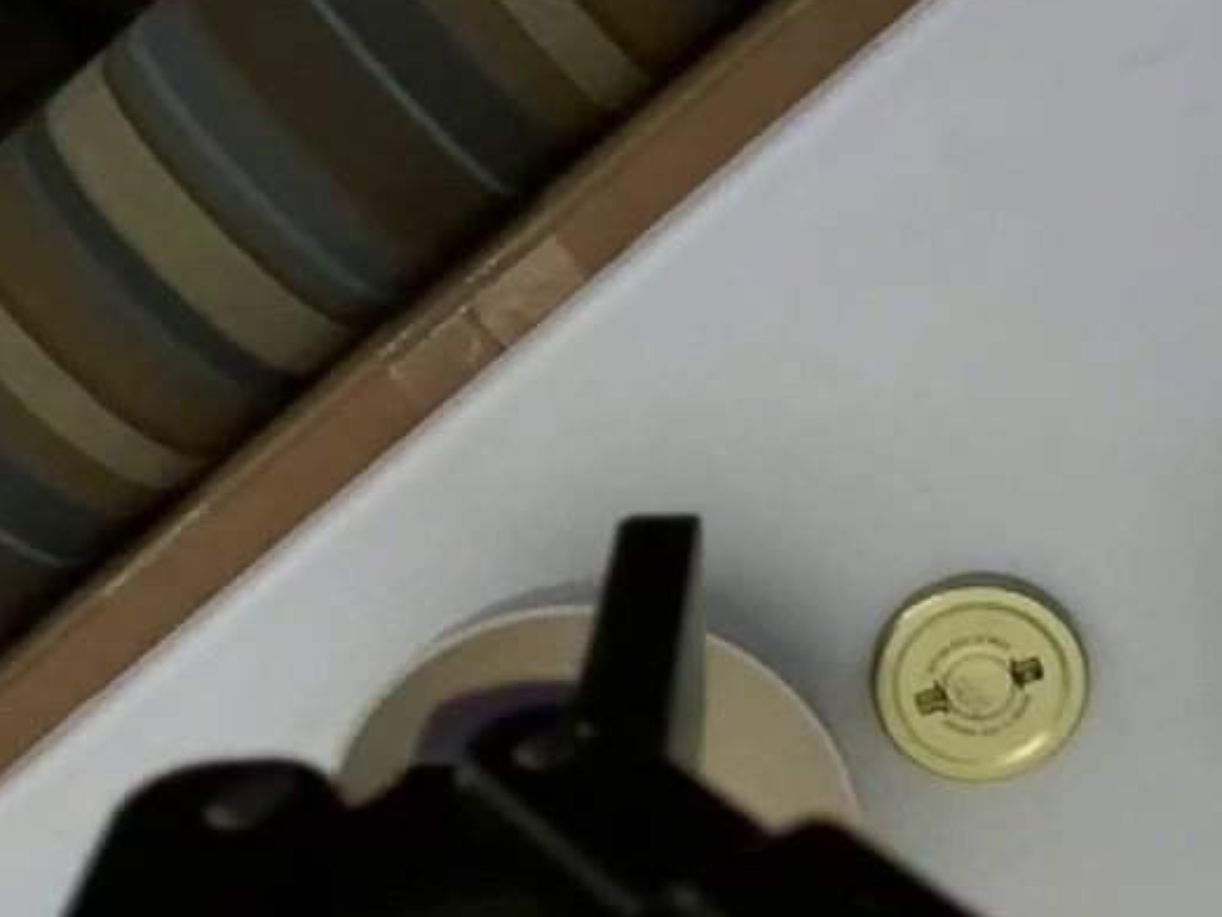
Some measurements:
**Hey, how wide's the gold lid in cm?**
6.7

